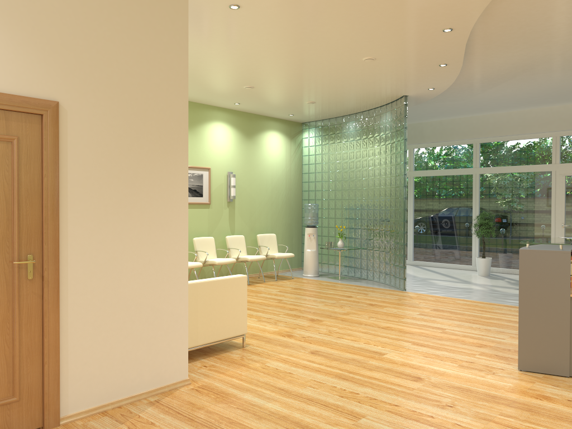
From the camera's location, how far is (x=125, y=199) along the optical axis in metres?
3.59

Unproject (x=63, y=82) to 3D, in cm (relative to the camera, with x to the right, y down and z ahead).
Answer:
(-146, -87, 325)

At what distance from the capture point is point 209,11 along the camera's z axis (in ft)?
15.9

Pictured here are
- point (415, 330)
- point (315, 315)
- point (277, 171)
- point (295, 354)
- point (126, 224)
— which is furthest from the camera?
point (277, 171)

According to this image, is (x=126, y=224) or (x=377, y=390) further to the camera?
(x=377, y=390)

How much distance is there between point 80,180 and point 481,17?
14.7 ft

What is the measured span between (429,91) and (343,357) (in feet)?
16.9

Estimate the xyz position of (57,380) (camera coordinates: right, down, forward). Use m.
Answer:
(-1.49, 1.08, 3.23)

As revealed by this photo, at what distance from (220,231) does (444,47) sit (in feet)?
17.6

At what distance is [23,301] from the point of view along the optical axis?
3096mm

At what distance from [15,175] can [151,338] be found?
5.02ft

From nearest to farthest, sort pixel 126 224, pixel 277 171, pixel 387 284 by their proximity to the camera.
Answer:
1. pixel 126 224
2. pixel 387 284
3. pixel 277 171

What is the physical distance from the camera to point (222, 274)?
9.61 meters

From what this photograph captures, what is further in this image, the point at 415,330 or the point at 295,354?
the point at 415,330

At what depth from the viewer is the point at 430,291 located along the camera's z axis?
333 inches

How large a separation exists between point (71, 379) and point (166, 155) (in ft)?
5.66

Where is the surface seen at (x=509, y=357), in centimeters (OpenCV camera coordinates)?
(214, 138, 476)

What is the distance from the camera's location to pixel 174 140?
12.8 ft

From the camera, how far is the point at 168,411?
349 cm

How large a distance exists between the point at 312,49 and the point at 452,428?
14.6 ft

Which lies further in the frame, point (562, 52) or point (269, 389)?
point (562, 52)

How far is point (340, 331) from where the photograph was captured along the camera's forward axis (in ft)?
18.8

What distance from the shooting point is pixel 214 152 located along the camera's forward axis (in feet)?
30.9
